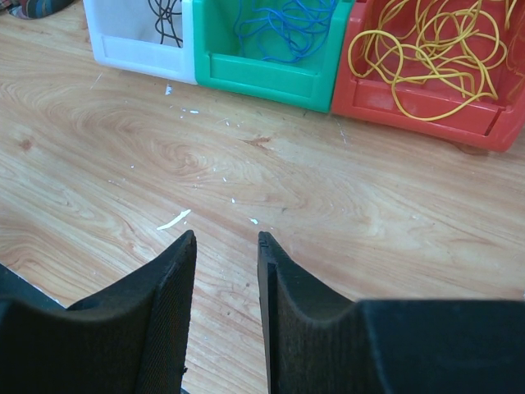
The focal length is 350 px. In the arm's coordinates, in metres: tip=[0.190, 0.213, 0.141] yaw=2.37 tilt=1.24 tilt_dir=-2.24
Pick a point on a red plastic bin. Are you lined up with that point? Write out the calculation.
Red plastic bin: pixel (485, 126)
Spot straight below the gripper: (280, 279)
Offset right in the image ≈ 0.145 m
Offset up in the image ≈ 0.089 m
Image right, in the arm's axes = (cos(yaw), sin(yaw)) = (cos(2.37), sin(2.37)) = (-0.717, 0.697)
Image up, in the arm's axes = (-sin(yaw), cos(yaw)) = (-0.697, -0.717)
Move = offset right × image right + offset up × image up = 0.145 × (-0.717, 0.697) + 0.089 × (-0.697, -0.717) = (-0.166, 0.037) m
New position = tip + move = (0.190, 0.213) + (-0.166, 0.037) = (0.024, 0.250) m
Length of the move = √((-0.166)² + 0.037²) = 0.170 m
Lined up (within 0.02 m)? 0.170 ≥ 0.02, so no
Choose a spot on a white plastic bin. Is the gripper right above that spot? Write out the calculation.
White plastic bin: pixel (130, 49)
Spot straight below the gripper: (280, 279)
Offset right in the image ≈ -0.126 m
Offset up in the image ≈ 0.208 m
Image right, in the arm's axes = (cos(yaw), sin(yaw)) = (cos(2.37), sin(2.37)) = (-0.717, 0.697)
Image up, in the arm's axes = (-sin(yaw), cos(yaw)) = (-0.697, -0.717)
Move = offset right × image right + offset up × image up = -0.126 × (-0.717, 0.697) + 0.208 × (-0.697, -0.717) = (-0.055, -0.237) m
New position = tip + move = (0.190, 0.213) + (-0.055, -0.237) = (0.135, -0.024) m
Length of the move = √((-0.055)² + (-0.237)²) = 0.243 m
Lined up (within 0.02 m)? 0.243 ≥ 0.02, so no
